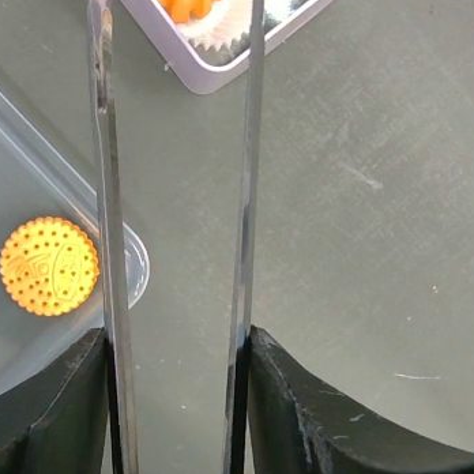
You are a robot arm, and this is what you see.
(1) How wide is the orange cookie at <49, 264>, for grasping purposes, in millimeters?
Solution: 47
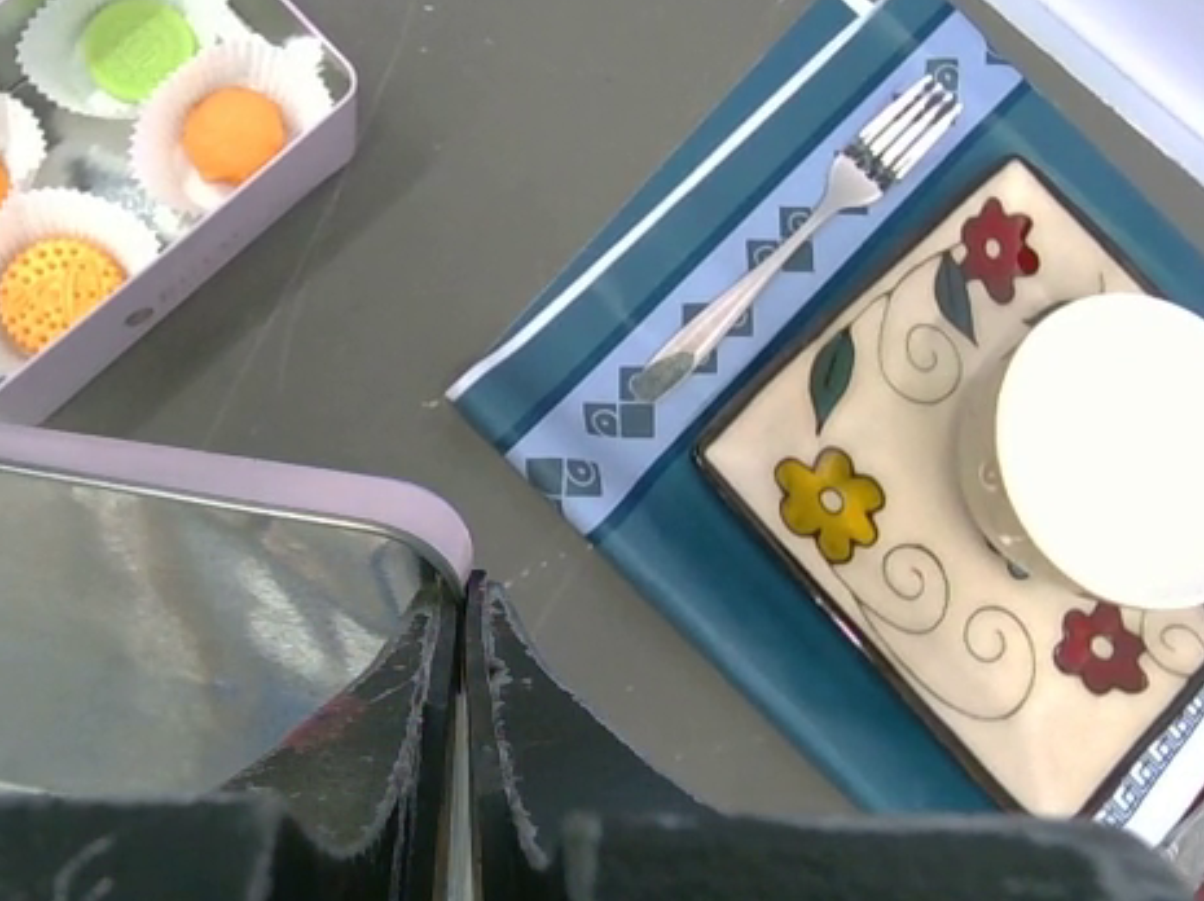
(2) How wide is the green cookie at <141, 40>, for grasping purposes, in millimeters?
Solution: 45
